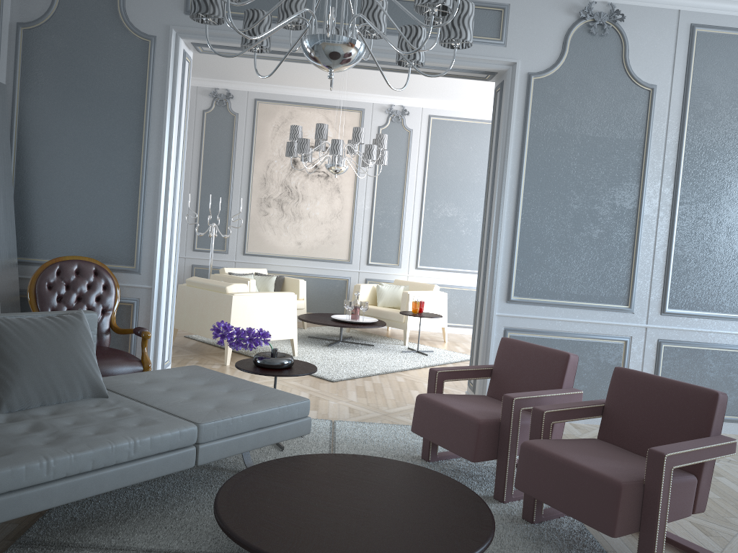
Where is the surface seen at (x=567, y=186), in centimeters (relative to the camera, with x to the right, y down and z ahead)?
(125, -50, 402)

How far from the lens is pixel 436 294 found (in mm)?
6850

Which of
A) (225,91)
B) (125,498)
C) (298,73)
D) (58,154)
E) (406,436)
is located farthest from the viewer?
(225,91)

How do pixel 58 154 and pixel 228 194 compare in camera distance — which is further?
pixel 228 194

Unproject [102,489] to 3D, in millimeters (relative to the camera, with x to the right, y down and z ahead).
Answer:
(-828, 697, 1986)

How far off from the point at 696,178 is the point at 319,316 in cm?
368

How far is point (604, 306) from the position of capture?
4058 mm

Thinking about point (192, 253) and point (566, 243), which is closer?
point (566, 243)

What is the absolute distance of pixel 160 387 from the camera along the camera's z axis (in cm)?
274

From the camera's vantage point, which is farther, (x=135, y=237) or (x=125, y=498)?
(x=135, y=237)

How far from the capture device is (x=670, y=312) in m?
4.08

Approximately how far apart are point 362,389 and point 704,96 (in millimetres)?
2953

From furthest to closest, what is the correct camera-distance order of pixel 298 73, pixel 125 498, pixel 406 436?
pixel 298 73
pixel 406 436
pixel 125 498

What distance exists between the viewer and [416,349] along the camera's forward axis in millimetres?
6307

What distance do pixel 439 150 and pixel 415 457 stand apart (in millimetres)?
5052

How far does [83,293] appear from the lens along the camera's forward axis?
366 centimetres

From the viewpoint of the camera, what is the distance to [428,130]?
7.59m

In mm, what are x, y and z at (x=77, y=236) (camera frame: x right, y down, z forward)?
(-1777, -176, 3895)

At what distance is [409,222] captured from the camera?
301 inches

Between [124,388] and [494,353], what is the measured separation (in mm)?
2289

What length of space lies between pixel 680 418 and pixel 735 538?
2.03 ft

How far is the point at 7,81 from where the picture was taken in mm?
3833

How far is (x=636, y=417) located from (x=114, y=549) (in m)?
1.97
